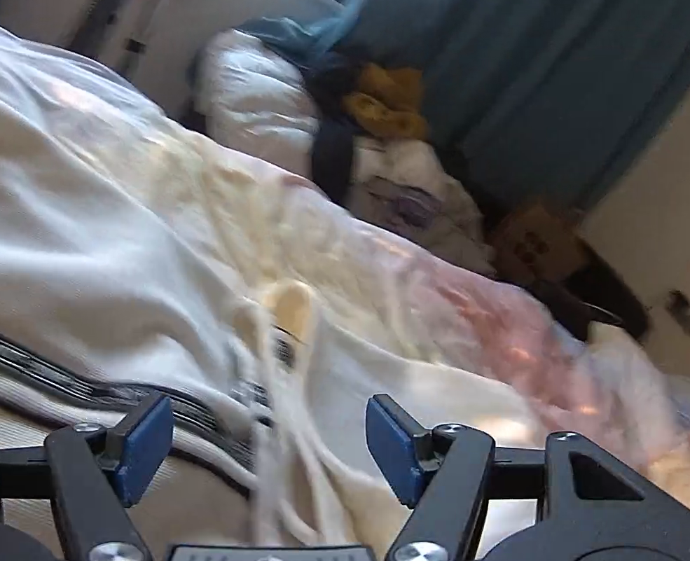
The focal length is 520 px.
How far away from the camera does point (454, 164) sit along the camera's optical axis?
161.7 cm

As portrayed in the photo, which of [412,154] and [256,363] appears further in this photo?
[412,154]

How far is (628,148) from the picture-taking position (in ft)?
7.00

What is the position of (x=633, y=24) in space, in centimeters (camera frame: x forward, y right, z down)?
(176.5, 123.8, -104.1)

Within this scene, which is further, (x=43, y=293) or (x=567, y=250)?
(x=567, y=250)

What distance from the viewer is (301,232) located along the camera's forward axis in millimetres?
539

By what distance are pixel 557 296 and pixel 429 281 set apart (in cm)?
87.0

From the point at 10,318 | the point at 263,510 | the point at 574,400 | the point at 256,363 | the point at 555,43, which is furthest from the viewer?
the point at 555,43

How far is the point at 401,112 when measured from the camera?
4.383 feet

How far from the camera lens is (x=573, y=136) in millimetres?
2022

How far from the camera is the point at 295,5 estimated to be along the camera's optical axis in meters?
1.50

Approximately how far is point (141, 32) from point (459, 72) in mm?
1102

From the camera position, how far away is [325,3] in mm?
1528

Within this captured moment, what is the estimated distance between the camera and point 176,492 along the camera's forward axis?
0.19 m

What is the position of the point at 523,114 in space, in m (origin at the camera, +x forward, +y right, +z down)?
(1.901, 0.708, -0.636)

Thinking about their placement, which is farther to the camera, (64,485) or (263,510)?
(263,510)

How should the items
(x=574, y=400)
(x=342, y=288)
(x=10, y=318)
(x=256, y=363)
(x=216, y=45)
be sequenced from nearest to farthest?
(x=10, y=318) → (x=256, y=363) → (x=342, y=288) → (x=574, y=400) → (x=216, y=45)

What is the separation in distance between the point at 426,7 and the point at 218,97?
829 millimetres

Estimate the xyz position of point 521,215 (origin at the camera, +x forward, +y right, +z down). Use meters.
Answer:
(1.918, 0.675, -0.244)

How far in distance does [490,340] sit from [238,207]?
1.202 feet

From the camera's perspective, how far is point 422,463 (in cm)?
10.2

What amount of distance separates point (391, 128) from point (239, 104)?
1.364 ft

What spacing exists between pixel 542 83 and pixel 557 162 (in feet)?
1.23
